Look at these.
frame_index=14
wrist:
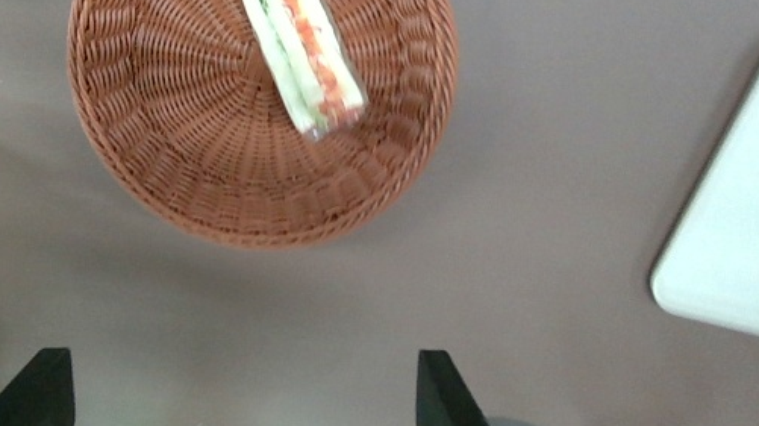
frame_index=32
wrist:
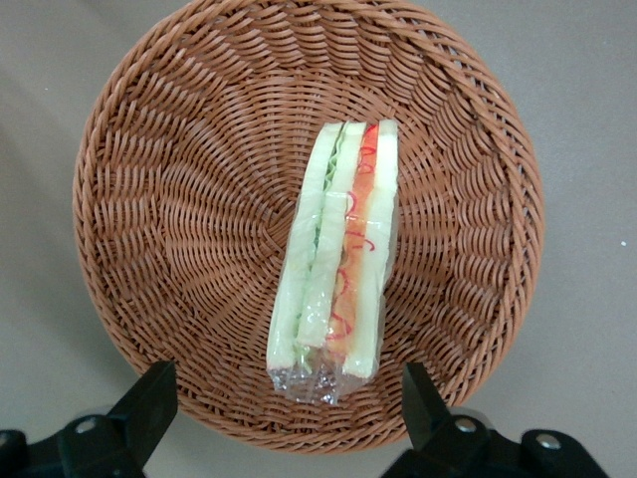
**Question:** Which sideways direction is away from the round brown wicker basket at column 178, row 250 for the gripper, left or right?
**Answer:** right

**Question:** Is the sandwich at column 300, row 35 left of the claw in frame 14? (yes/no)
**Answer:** no

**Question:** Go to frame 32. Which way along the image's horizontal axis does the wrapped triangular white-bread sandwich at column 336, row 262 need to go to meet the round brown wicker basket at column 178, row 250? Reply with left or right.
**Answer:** left

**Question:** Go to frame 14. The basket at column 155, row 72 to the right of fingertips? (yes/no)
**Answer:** no

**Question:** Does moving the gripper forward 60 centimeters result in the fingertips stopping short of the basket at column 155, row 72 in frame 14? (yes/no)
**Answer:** no

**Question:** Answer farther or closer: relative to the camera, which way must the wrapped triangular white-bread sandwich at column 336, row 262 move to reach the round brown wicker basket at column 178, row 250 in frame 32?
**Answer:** farther

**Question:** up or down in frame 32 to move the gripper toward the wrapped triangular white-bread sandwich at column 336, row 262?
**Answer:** up

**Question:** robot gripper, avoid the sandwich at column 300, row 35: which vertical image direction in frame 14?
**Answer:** down

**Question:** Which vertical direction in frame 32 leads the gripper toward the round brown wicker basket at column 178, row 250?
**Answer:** up

